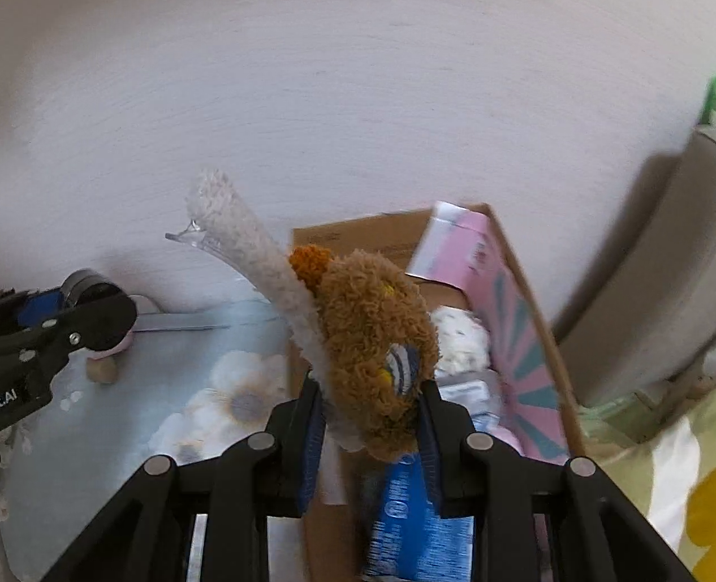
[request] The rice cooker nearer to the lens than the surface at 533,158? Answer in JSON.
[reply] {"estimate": null}
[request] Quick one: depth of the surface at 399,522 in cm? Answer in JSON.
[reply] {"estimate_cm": 17.4}
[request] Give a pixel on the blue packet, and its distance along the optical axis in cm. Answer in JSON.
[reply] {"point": [412, 533], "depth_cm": 16.5}
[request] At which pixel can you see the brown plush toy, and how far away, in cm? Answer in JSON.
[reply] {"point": [375, 346], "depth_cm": 9.4}
